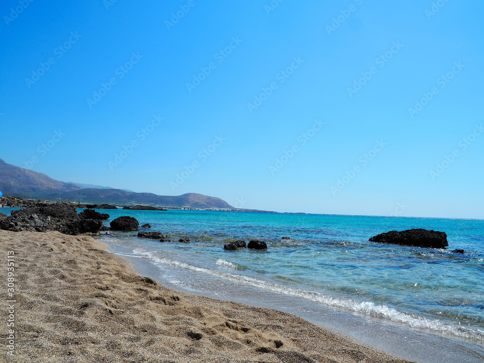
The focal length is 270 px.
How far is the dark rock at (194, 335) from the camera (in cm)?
425.4
